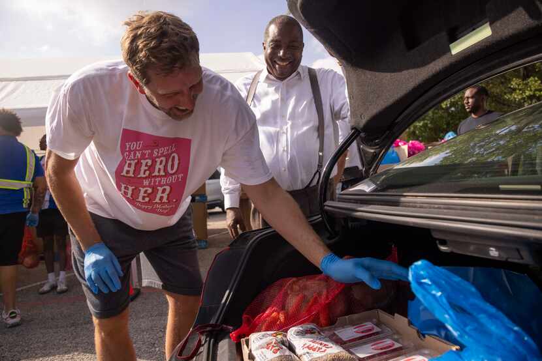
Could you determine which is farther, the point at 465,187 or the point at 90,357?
the point at 90,357

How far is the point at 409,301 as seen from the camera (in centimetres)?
126

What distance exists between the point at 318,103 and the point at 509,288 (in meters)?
1.71

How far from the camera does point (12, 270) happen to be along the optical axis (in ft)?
11.8

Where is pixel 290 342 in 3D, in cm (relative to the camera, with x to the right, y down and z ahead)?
(6, 45, 115)

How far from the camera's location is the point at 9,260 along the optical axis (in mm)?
3605

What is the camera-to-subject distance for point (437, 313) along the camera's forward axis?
87cm

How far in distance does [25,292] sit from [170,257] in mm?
3490

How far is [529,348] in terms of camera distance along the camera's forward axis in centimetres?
79

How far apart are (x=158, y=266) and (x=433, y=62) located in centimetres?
159

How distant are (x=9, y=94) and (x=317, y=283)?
22.2 feet

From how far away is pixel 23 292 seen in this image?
15.2 ft

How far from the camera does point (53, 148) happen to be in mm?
1613

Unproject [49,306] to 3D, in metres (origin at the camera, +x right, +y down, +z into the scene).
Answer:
(-2.17, 1.24, 4.06)

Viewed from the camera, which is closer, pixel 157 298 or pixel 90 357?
pixel 90 357

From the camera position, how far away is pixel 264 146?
2.57 m

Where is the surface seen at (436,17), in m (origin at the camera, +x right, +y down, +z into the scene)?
(0.46, -0.46, 1.16)

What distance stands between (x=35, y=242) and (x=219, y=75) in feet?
16.0

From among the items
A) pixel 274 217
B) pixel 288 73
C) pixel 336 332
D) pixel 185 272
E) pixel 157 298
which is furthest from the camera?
pixel 157 298

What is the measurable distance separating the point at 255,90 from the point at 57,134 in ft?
4.44

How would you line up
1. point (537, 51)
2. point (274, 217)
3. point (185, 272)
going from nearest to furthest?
point (537, 51)
point (274, 217)
point (185, 272)

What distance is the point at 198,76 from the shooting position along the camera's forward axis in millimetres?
1494

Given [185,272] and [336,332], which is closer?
[336,332]
